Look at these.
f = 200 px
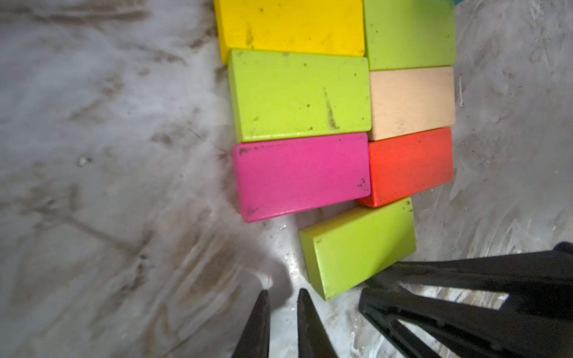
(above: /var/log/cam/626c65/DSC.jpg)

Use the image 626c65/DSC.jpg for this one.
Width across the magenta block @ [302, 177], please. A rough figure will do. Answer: 28 mm.
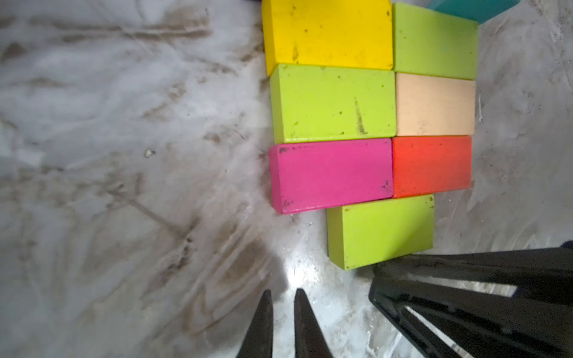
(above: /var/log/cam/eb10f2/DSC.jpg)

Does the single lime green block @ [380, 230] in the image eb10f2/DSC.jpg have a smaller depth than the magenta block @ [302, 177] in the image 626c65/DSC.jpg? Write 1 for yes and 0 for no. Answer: 0
